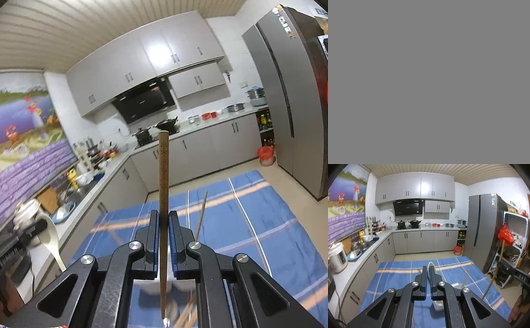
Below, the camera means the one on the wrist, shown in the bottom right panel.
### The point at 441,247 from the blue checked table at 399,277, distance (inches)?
Around 80.4 in

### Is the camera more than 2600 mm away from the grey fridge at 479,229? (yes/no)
No

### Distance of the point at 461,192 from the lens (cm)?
Around 220.9 cm

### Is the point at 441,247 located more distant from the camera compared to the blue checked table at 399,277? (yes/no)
Yes

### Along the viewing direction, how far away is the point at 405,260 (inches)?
Around 78.8 in

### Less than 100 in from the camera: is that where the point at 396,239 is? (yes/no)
Yes

